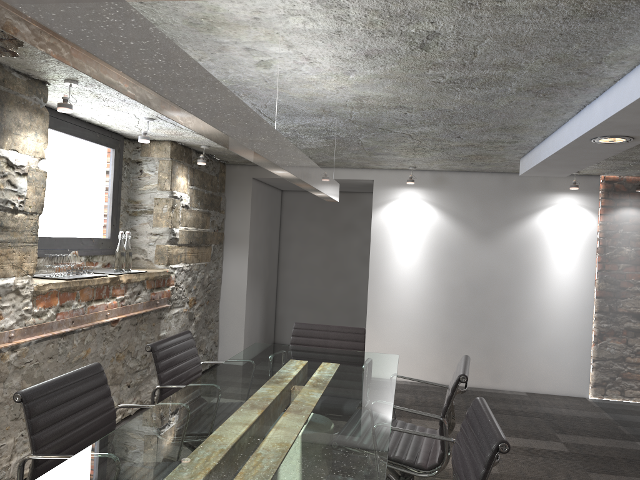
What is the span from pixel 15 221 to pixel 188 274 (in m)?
2.29

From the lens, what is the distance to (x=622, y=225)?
15.5ft

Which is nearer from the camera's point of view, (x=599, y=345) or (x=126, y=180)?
(x=126, y=180)

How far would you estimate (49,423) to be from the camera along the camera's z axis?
1.87 m

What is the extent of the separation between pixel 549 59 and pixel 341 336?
2.03 metres

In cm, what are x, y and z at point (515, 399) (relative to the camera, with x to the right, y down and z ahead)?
(183, 148, 517)

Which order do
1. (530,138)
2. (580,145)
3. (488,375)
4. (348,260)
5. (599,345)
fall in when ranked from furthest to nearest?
(348,260) > (488,375) > (599,345) > (530,138) > (580,145)

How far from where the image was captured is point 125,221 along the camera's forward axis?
182 inches

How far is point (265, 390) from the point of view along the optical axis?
2440 millimetres

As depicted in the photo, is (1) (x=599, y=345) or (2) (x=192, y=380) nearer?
(2) (x=192, y=380)

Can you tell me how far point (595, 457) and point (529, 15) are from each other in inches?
126

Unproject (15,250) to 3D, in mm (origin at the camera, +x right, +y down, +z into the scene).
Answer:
(-1552, 53, 2829)

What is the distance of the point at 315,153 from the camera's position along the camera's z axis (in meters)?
4.91

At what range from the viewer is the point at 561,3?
1.71 m

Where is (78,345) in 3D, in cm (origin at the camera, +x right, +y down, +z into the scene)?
(-148, 65, 340)

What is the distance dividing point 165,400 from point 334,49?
5.12 ft

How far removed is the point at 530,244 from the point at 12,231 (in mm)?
4489

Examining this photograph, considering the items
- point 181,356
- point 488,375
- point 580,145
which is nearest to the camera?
point 181,356

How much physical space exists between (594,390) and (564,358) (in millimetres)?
376

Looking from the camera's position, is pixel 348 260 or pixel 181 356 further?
pixel 348 260

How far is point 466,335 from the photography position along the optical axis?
553cm

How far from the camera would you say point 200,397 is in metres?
2.29

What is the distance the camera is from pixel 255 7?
6.11ft
